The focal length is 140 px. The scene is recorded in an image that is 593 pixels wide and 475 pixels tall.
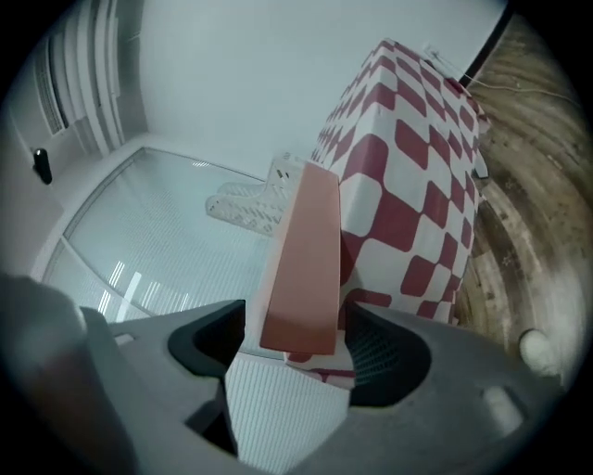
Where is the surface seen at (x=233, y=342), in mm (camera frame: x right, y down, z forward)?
(-36, 65, 67)

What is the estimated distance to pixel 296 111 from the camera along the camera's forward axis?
757 mm

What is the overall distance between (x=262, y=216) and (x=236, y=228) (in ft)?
1.495

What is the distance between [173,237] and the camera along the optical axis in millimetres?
634

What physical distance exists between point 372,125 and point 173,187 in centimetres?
115.4

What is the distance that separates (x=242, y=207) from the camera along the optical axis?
1.299 ft

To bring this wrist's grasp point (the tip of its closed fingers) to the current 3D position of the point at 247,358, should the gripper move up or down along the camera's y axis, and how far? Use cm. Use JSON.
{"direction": "down", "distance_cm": 49.1}

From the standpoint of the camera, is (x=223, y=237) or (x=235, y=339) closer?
(x=235, y=339)

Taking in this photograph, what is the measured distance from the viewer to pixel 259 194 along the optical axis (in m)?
0.363

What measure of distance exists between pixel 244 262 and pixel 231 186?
0.421 m

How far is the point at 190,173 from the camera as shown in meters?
0.883

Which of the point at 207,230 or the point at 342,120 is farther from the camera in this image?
the point at 207,230

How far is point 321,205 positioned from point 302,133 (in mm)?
1014

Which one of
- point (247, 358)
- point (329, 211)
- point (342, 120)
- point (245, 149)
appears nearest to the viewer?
point (329, 211)

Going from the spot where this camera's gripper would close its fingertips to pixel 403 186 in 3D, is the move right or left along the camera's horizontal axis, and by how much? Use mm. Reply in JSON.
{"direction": "right", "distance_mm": 150}

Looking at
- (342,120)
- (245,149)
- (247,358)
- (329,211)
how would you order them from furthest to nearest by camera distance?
(245,149) > (247,358) > (342,120) > (329,211)

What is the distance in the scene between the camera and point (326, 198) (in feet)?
0.459

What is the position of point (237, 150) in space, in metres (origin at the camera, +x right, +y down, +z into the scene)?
(-0.478, -0.710, 1.041)

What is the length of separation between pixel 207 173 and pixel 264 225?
0.880 metres

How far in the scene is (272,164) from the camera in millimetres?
303

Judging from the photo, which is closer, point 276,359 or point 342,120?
point 342,120

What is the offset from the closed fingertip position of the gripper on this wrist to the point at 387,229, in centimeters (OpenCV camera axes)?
(11.9, -5.8, 4.2)

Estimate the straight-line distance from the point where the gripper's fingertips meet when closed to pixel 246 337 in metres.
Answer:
0.626

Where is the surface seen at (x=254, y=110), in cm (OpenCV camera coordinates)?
(-27.9, -87.2, 77.9)

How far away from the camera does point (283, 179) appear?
0.326m

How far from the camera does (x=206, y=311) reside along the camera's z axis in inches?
2.23

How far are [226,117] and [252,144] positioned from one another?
0.986 feet
